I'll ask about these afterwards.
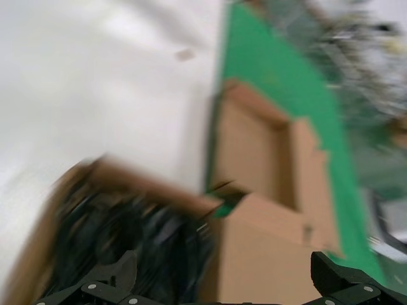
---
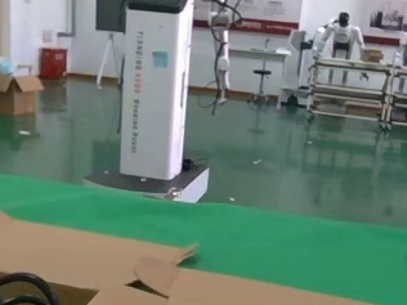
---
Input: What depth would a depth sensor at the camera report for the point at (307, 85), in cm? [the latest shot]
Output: 644.1 cm from the camera.
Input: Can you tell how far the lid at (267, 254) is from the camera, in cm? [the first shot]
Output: Close to 37.4 cm.
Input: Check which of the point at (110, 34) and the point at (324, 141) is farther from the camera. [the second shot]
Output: That would be the point at (110, 34).
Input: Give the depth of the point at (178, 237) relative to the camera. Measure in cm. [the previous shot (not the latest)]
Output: 31.2 cm.
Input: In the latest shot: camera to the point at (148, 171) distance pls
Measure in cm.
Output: 266.8 cm from the camera.
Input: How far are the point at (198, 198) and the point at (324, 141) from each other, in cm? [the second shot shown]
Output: Just about 234.9 cm.
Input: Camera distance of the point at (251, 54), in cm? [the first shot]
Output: Maybe 73.7 cm.
